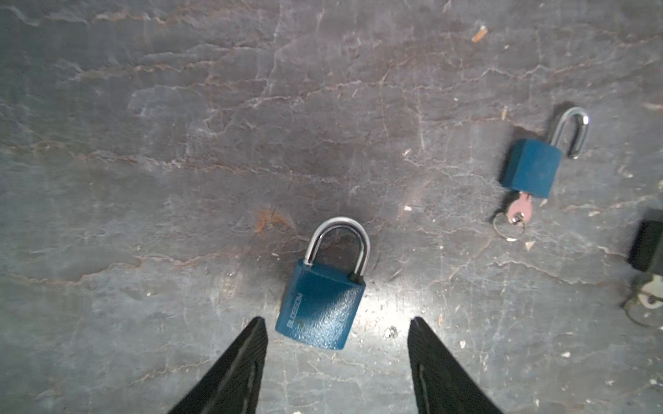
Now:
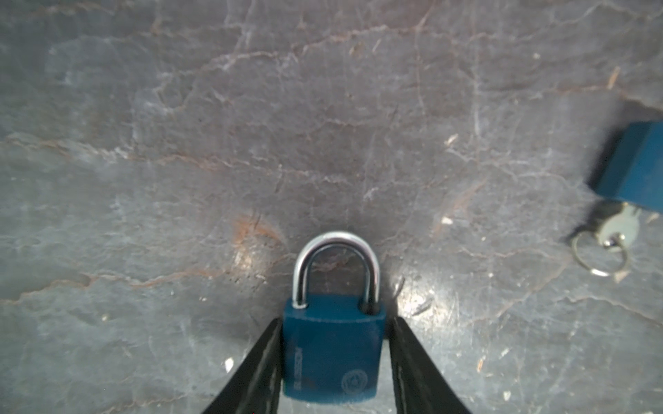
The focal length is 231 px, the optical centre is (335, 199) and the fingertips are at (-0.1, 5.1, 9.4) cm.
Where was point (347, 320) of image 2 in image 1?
[340, 281]
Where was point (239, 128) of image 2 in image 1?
[263, 146]
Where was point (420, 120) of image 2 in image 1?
[385, 139]
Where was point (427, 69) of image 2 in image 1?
[388, 107]
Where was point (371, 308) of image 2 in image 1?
[358, 278]
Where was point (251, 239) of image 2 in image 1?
[268, 225]
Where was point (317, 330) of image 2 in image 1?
[317, 282]
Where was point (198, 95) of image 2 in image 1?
[235, 123]
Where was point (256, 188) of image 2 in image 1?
[274, 187]
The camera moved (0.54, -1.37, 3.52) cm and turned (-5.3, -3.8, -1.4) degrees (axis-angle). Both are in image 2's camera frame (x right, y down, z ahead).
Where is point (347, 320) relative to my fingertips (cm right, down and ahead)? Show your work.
In image 1: (340, 281)
Lens distortion: small
With the camera's turn undone = (340, 281) rotated by (5.3, 3.8, 1.4) degrees = (353, 258)
Disparity in y = 258 - 320 = -62 px
Pixels from centre = 258 - 199 = 59 px
Depth = (focal length * move down - pixels from centre * move ahead) / disparity = (231 * (-1.37) - 59 * 3.52) / (-62) = (-316.47 - 207.68) / (-62) = -524.15 / (-62) = 8.5 cm
Right of the camera ≈ 0.4 cm
Down from the camera ≈ 4.1 cm
From the fingertips = (right, down, depth) - fingertips = (0.4, 4.1, 8.5) - (-0.1, 5.1, 9.4) = (0.5, -1.0, -0.9) cm
Is that point where the fingertips would close? maybe
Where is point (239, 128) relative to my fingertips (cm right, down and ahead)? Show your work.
In image 1: (263, 146)
Lens distortion: small
With the camera's turn undone = (263, 146) rotated by (5.3, 3.8, 1.4) degrees = (279, 123)
Disparity in x = 279 - 239 = 40 px
Pixels from centre = 279 - 335 = -56 px
Depth = (focal length * move right - pixels from centre * move ahead) / disparity = (231 * 0.54 - (-56) * 3.52) / 40 = (124.74 - (-197.12)) / 40 = 321.86 / 40 = 8.0 cm
Right of the camera ≈ -3.4 cm
Down from the camera ≈ -2.3 cm
From the fingertips = (right, down, depth) - fingertips = (-3.4, -2.3, 8.0) - (-0.1, 5.1, 9.4) = (-3.3, -7.4, -1.4) cm
Is that point where the fingertips would close? no
